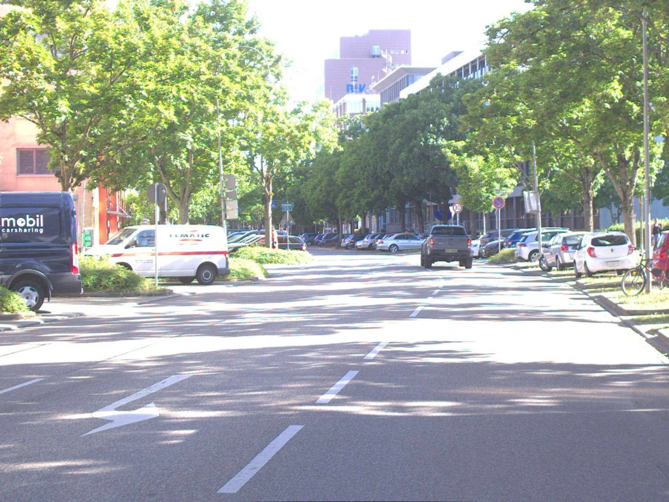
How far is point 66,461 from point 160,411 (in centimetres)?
279

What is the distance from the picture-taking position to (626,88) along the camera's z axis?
36.4 m

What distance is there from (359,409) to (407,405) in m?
0.56

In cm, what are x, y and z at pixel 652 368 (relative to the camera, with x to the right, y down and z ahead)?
(361, 133, 1624)

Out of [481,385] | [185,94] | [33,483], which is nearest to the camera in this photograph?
[33,483]

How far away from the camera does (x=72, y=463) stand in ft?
31.9

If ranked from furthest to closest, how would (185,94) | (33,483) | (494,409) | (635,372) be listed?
(185,94)
(635,372)
(494,409)
(33,483)

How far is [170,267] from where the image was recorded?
153 ft

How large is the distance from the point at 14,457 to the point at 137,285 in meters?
28.3

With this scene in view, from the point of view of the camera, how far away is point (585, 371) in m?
15.9

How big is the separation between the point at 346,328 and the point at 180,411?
35.3 ft

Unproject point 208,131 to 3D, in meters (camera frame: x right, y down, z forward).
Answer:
(-4.41, -4.17, 50.44)

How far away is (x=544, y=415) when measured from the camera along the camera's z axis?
1202 centimetres

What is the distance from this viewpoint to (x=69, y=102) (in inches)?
1379

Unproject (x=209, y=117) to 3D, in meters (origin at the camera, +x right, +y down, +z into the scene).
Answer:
(-4.34, -4.59, 49.72)

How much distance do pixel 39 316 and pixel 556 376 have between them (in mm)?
14531

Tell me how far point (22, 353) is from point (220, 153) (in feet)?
109

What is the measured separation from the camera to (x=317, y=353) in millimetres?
18484

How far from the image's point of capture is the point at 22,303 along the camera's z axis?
1090 inches

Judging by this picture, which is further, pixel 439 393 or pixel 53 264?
pixel 53 264

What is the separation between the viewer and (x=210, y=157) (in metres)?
55.7

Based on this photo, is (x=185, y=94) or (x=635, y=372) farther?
(x=185, y=94)

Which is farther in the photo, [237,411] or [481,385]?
[481,385]
